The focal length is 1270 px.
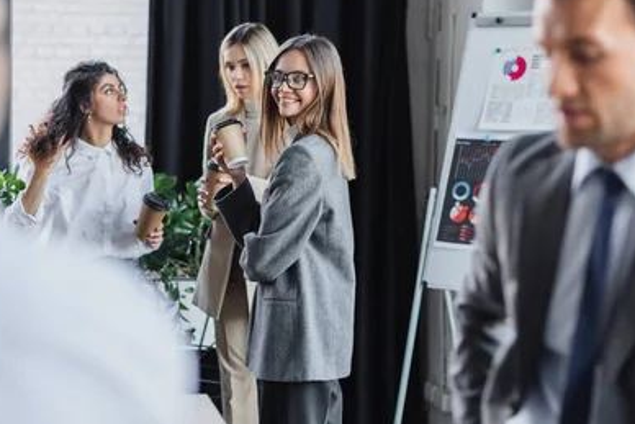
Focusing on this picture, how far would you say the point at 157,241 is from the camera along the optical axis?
13.3ft

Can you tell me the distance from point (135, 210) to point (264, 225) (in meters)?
0.91

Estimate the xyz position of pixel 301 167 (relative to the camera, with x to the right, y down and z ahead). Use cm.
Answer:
(-4, -12, 333)

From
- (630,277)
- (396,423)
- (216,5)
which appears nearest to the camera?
(630,277)

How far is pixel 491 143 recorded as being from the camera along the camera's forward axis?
3.97 metres

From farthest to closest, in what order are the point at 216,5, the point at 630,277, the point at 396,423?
1. the point at 216,5
2. the point at 396,423
3. the point at 630,277

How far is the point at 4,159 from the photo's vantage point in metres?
5.04

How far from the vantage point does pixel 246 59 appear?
4045mm

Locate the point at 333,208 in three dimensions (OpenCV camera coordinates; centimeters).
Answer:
(4, -1, 345)

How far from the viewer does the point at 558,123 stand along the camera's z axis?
4.66ft

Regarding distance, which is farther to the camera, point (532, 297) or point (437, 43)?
point (437, 43)

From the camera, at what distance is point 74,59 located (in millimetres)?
5145

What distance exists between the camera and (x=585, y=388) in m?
1.37

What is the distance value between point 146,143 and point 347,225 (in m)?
1.70

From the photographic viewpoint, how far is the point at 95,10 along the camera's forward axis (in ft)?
17.0

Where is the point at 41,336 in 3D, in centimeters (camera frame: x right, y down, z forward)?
(-18, 8, 83)

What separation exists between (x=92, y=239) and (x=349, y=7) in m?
1.70

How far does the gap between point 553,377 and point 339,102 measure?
6.88 feet

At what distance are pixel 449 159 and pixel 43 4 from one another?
1979 mm

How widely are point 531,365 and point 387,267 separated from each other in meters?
3.72

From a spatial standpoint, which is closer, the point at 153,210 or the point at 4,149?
the point at 153,210

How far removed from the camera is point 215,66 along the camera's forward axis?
502 cm

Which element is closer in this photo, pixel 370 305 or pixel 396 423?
pixel 396 423
